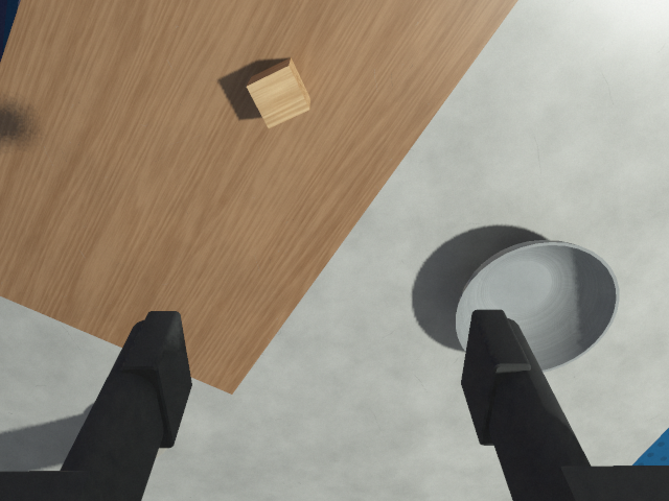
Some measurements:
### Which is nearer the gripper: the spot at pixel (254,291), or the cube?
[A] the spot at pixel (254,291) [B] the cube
B

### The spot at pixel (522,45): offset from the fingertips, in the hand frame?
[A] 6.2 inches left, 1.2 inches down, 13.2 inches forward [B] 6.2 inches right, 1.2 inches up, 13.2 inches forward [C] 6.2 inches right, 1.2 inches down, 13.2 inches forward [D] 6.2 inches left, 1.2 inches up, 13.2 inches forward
B

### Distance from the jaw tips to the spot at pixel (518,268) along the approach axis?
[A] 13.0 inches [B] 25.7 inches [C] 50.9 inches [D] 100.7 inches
A

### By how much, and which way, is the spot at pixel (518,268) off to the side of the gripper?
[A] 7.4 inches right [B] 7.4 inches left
A

